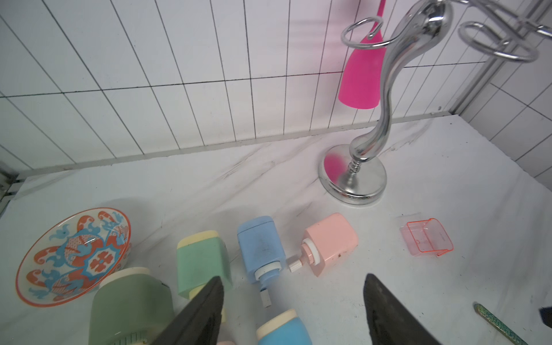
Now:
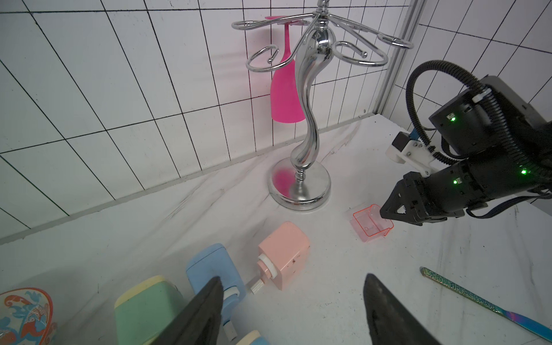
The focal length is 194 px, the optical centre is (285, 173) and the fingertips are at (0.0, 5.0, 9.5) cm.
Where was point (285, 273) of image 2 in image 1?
[328, 264]
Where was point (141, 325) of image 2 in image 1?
[197, 270]
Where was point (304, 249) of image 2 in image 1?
[351, 247]
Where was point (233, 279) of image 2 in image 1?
[279, 255]
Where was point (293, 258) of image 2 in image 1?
[339, 252]
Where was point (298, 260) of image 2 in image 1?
[343, 256]
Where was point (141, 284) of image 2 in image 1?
[200, 234]
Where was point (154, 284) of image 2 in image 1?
[210, 237]
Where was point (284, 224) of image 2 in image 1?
[334, 215]
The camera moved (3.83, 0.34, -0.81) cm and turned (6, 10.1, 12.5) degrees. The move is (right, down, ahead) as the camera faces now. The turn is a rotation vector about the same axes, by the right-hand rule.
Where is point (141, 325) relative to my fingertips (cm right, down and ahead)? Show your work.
Same point in image 1: (197, 270)
Lens distortion: small
Corrected for the turn = (197, 270) rotated by (-6, -10.1, -12.5) degrees = (174, 332)
Parallax in x = 174 - 141 = 33 px
Pixels from centre = 174 - 285 = -111 px
Depth = (focal length * move right - pixels from centre * move ahead) / parallax = (194 * 3.83 - (-111) * (-0.81)) / 33 = (743.02 - 89.91) / 33 = 653.11 / 33 = 19.8 cm
Right of the camera: about -14.8 cm
Down from the camera: about 14.6 cm
Offset = (right, down, depth) - fingertips = (-14.8, 14.6, 19.8) - (0.0, 5.0, 9.5) = (-14.8, 9.6, 10.3) cm
If I closed now, would that point be between the fingertips? no
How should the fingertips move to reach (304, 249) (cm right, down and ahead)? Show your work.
Same point in image 1: (351, 247)
Lens distortion: small
Corrected for the turn = (351, 247) rotated by (-6, -10.1, -12.5) degrees = (333, 254)
Parallax in x = 333 - 304 = 29 px
Pixels from centre = 333 - 285 = 48 px
Depth = (focal length * move right - pixels from centre * move ahead) / parallax = (194 * 3.83 - 48 * (-0.81)) / 29 = (743.02 - (-38.88)) / 29 = 781.9 / 29 = 27.0 cm
Right of the camera: about 2.6 cm
Down from the camera: about 10.0 cm
Offset = (right, down, depth) - fingertips = (2.6, 10.0, 27.0) - (0.0, 5.0, 9.5) = (2.6, 5.0, 17.5) cm
If I closed now, would that point be between the fingertips? no
